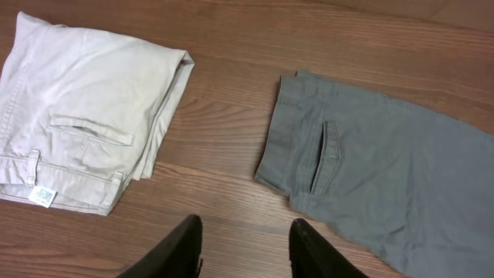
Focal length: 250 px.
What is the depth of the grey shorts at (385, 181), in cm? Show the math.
Real size ≈ 25.5 cm
Edge pixels: (366, 246), (410, 102)
Size in pixels = √((410 − 366)² + (246 − 102)²) = 151 px
Distance = focal length × real size ÷ size in pixels = 250 × 25.5 ÷ 151 = 42.2 cm
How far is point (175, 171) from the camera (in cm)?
41.5
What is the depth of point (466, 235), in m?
0.387
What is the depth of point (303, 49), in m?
0.483
